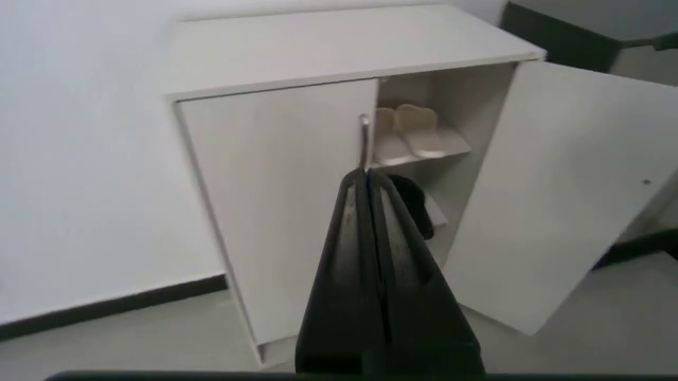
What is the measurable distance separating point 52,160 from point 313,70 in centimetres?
58.0

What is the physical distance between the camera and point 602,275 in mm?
1274

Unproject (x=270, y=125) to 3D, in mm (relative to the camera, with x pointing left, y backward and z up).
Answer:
(91, -467, 95)

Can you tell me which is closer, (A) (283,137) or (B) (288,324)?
(A) (283,137)

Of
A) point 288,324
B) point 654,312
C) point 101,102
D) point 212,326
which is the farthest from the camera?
point 654,312

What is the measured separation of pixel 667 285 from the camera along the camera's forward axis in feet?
4.192

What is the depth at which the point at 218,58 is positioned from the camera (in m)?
0.477

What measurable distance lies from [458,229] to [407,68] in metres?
0.446

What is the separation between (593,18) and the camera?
0.671 metres

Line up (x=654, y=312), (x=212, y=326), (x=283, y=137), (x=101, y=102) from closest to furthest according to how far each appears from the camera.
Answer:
1. (x=283, y=137)
2. (x=101, y=102)
3. (x=212, y=326)
4. (x=654, y=312)

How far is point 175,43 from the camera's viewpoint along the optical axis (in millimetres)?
515

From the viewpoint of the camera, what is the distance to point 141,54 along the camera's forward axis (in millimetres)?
598

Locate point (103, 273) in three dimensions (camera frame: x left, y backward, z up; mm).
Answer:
(622, -902, -208)

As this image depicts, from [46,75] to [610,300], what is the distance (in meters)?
1.708

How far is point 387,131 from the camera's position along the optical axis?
713mm

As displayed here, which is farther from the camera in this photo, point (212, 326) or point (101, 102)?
point (212, 326)

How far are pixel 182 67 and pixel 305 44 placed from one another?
18.2cm

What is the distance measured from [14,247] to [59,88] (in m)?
0.432

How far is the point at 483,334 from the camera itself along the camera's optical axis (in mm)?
1075

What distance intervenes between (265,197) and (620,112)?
57.3cm

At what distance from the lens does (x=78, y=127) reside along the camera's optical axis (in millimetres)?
646

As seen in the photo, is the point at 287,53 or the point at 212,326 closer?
the point at 287,53

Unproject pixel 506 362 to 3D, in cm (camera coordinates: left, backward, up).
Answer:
(-51.4, -103.1, -50.8)
